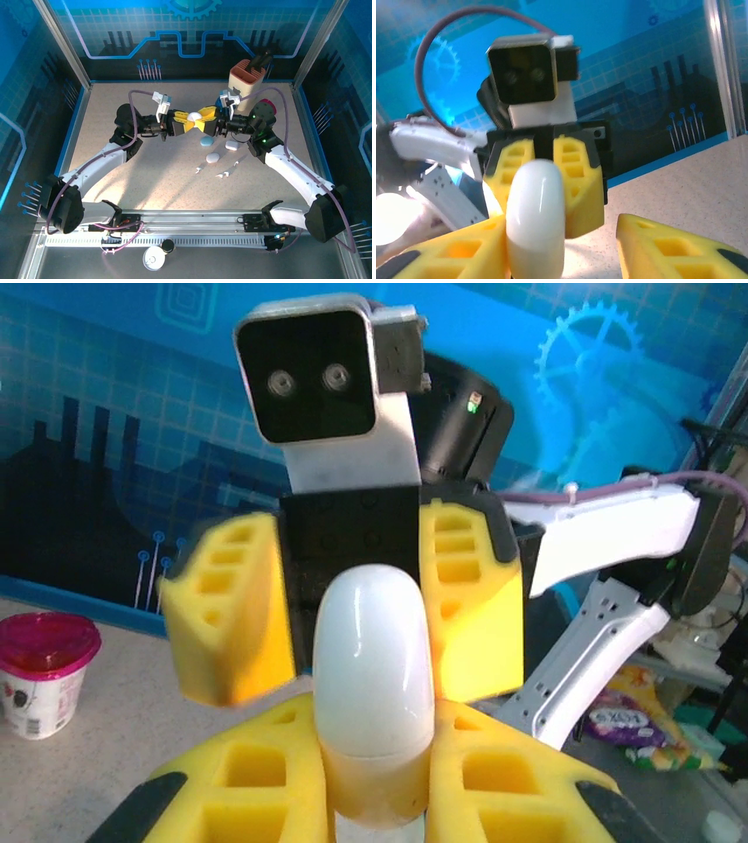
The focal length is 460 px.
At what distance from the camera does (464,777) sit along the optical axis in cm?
6.7

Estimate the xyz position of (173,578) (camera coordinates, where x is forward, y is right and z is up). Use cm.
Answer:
(12.0, -5.3, -0.4)

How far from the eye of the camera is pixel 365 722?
0.066 metres

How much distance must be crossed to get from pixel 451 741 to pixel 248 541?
0.091m

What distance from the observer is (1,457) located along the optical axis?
0.665 metres

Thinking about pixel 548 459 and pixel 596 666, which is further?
pixel 548 459

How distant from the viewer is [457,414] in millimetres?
223

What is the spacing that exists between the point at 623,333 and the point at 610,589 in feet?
1.329

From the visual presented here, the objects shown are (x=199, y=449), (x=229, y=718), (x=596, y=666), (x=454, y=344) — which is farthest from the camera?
(x=199, y=449)

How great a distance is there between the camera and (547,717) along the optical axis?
43.6cm

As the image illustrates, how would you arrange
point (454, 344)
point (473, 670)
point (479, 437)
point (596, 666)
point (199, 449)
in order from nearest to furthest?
point (473, 670) < point (479, 437) < point (596, 666) < point (454, 344) < point (199, 449)

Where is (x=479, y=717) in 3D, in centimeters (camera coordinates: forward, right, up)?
(7.8, 1.8, -2.7)

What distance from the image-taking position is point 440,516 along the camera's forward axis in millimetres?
138

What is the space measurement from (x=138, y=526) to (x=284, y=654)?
653mm

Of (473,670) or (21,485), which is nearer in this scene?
(473,670)

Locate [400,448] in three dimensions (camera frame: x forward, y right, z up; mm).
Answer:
(162, 9, 40)

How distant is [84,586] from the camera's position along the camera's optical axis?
2.425 ft

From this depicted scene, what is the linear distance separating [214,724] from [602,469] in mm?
657

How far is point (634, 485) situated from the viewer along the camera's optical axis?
375 millimetres

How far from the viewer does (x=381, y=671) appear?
0.221 feet

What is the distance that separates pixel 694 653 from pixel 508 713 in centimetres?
101.0

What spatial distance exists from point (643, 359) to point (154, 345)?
0.681 meters

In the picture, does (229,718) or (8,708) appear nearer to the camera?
(8,708)
